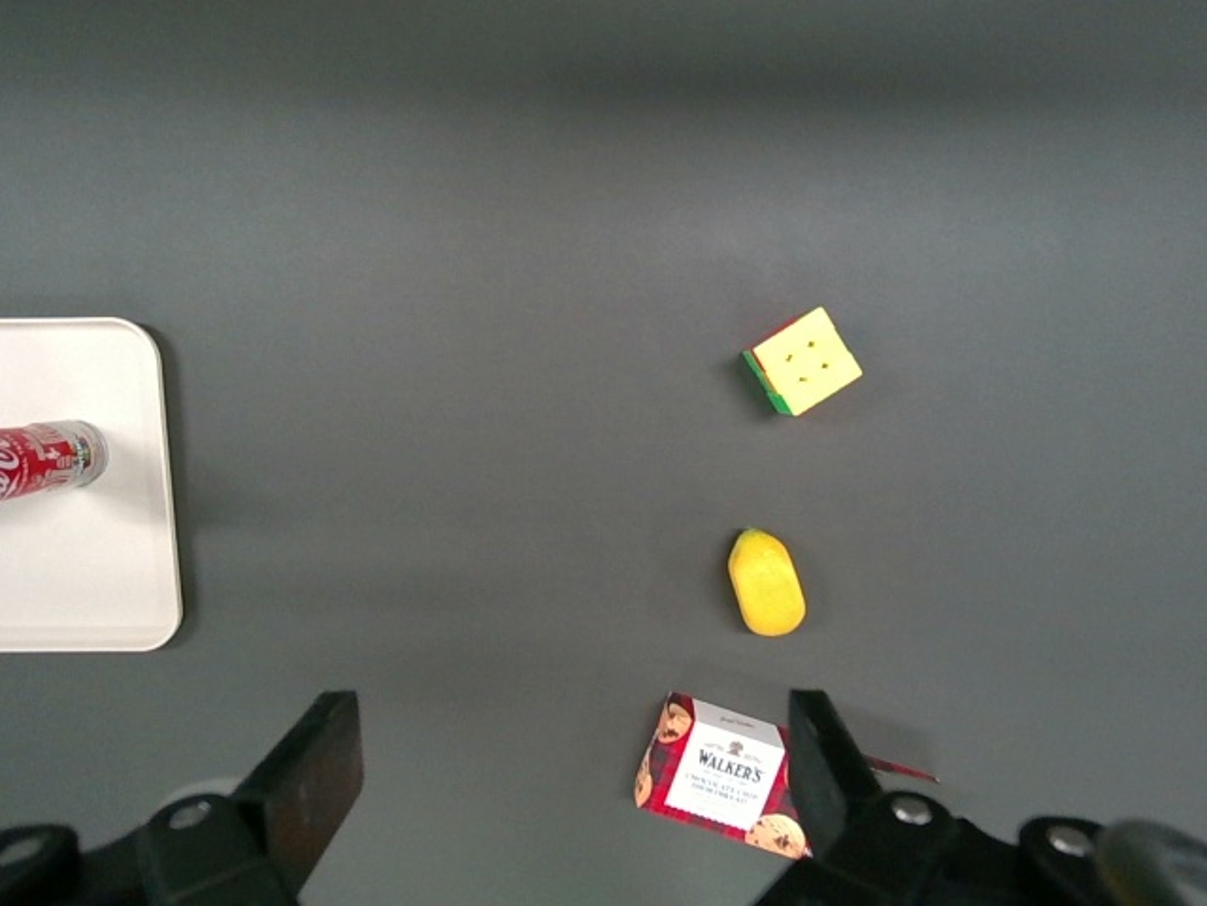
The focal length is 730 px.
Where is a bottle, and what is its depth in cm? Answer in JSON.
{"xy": [48, 459], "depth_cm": 51.9}
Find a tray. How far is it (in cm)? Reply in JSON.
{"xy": [115, 567], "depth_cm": 58.6}
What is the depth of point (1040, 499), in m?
0.574
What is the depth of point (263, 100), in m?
0.545
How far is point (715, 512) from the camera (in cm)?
57.8
